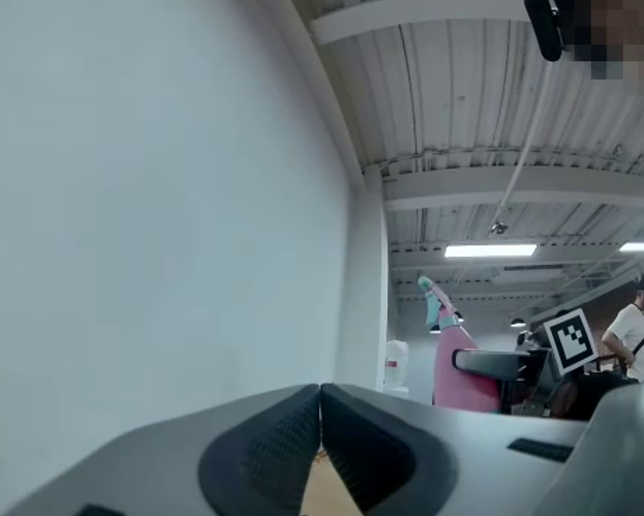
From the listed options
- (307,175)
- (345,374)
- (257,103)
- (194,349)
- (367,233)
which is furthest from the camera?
(367,233)

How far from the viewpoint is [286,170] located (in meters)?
1.220

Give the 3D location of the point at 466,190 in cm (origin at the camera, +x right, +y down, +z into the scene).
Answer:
(195.6, -95.7, 250.2)

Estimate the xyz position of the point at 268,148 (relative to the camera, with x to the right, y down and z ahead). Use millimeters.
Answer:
(-285, -591, 1055)

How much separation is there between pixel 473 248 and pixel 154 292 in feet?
13.163

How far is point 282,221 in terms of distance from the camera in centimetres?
115.5

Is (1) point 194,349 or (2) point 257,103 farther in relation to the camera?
(2) point 257,103

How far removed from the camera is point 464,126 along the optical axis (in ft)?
6.952

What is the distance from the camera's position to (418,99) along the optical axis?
6.487 feet

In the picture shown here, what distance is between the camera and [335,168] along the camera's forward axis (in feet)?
6.846

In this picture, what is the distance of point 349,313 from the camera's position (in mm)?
2132

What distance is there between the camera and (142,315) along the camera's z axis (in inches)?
18.10

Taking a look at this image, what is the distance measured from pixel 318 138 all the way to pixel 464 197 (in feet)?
7.114

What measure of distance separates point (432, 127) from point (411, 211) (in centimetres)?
169.0

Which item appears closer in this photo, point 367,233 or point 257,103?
point 257,103

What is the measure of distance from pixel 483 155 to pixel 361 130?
174.5 cm

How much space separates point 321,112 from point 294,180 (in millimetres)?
1011

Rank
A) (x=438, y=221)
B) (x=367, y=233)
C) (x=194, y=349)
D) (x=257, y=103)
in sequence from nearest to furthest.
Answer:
(x=194, y=349) < (x=257, y=103) < (x=367, y=233) < (x=438, y=221)

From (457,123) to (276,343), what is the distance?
3046mm

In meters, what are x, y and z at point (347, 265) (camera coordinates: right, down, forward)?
(0.291, 0.085, 2.353)

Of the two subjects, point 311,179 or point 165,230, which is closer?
point 165,230

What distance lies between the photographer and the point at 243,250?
861mm

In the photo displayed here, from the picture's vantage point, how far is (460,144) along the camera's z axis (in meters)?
2.357
